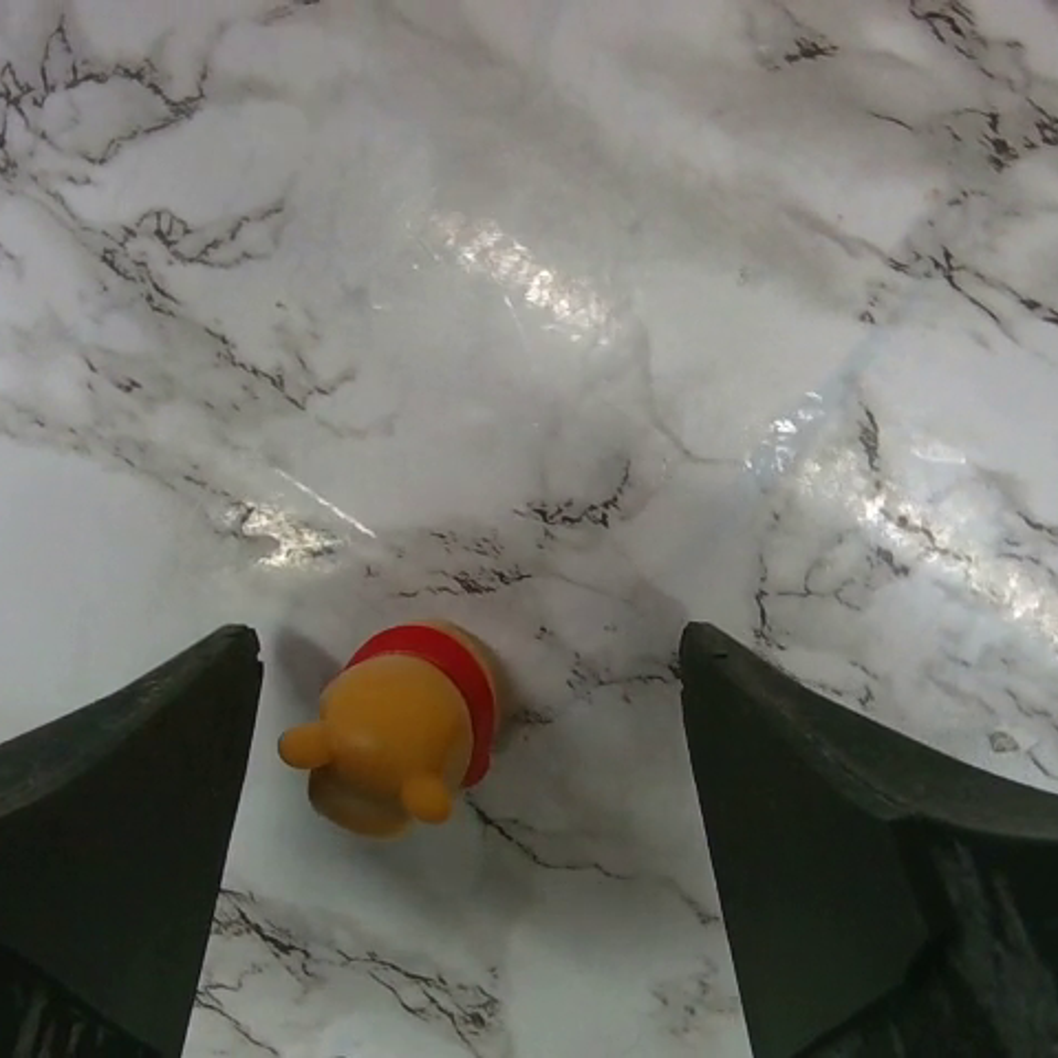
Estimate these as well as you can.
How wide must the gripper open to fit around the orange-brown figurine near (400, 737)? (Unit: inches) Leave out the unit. 1.0
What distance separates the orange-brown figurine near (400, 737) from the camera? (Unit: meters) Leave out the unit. 0.117
